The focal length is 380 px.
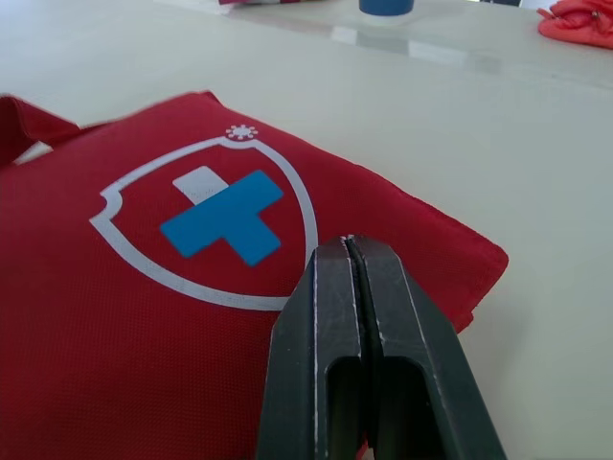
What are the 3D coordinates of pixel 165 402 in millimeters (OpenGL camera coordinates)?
(-31, -39, -83)

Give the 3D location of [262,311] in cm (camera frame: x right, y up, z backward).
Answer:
(-1.1, -2.1, -9.8)

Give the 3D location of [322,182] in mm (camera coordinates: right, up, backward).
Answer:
(6, 17, -131)

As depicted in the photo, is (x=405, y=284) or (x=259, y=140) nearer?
(x=405, y=284)

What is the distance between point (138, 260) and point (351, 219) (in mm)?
65

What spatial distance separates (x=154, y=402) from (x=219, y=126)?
11.0 centimetres

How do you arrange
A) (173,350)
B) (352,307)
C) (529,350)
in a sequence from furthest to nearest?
(529,350), (173,350), (352,307)

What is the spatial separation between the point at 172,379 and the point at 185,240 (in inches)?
1.61

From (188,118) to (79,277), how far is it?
8.6 centimetres

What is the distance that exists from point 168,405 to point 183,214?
57 mm

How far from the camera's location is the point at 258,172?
0.132m

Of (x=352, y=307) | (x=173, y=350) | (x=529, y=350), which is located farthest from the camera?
(x=529, y=350)

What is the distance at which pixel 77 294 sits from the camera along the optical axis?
0.333 feet

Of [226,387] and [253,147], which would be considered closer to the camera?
[226,387]

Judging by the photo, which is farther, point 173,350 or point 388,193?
point 388,193

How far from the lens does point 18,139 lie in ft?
0.591

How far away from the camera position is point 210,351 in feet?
0.296

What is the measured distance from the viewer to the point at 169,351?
90 millimetres

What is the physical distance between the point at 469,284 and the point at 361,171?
0.055 meters

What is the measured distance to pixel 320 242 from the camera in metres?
0.111

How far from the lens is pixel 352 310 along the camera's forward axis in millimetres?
63

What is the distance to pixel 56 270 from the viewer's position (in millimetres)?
107

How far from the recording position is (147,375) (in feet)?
0.284
